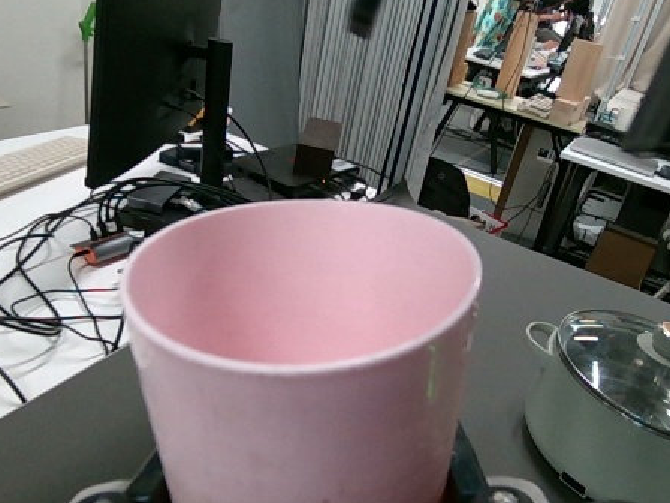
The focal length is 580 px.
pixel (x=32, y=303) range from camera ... 795 millimetres
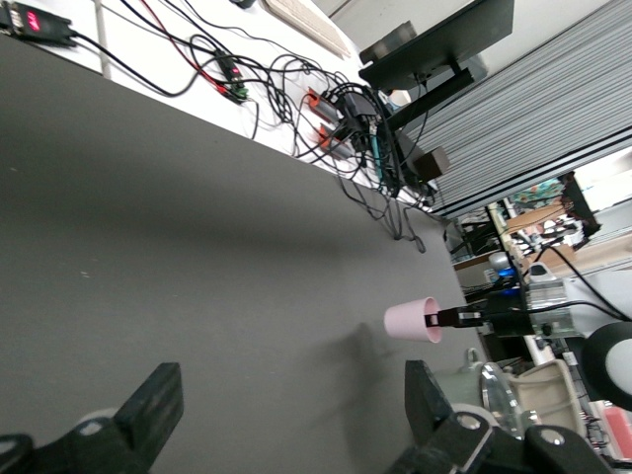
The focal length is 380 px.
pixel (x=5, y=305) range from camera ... 299 millimetres
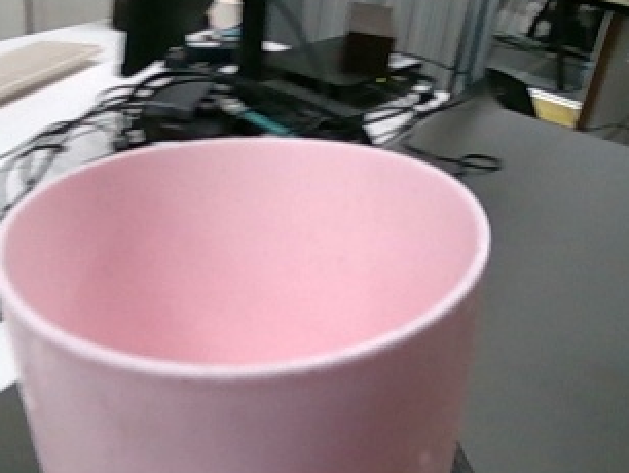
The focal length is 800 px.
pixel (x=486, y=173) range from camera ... 1120 millimetres
